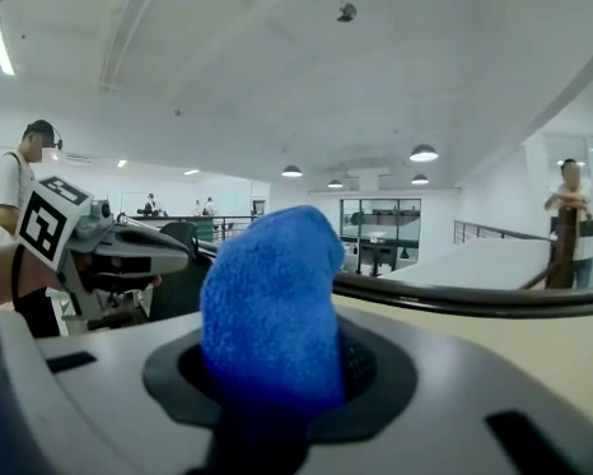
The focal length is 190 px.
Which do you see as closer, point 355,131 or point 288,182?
point 355,131

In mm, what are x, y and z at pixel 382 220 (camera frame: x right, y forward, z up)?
(3275, 7023, 565)

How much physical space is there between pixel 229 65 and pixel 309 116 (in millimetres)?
1939

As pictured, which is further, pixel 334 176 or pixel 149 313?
pixel 334 176

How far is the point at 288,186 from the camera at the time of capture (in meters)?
6.724

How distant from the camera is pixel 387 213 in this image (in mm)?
6874

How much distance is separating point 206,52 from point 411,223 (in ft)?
24.262

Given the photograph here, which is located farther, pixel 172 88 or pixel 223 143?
pixel 223 143

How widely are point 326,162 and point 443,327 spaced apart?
6.101 metres

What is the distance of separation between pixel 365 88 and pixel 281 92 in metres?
1.517

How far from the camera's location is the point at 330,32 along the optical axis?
5.340ft

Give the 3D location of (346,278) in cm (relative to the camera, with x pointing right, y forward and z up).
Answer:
(16.2, 62.1, -13.4)

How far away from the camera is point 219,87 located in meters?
2.594

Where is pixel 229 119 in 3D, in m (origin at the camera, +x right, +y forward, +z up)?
(-1.436, 3.476, 2.521)

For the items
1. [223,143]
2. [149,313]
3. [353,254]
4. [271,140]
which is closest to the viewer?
[149,313]

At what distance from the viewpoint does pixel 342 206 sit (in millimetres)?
7590

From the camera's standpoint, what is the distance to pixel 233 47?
1.816 meters

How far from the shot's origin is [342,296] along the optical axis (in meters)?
0.576

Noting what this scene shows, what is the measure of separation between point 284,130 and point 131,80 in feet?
11.135

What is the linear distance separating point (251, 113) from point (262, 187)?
328.9 centimetres

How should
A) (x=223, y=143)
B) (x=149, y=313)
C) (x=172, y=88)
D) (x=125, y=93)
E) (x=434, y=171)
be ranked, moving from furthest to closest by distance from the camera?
1. (x=434, y=171)
2. (x=223, y=143)
3. (x=172, y=88)
4. (x=125, y=93)
5. (x=149, y=313)

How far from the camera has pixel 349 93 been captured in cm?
280.8

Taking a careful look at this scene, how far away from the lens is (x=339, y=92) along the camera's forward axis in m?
2.791
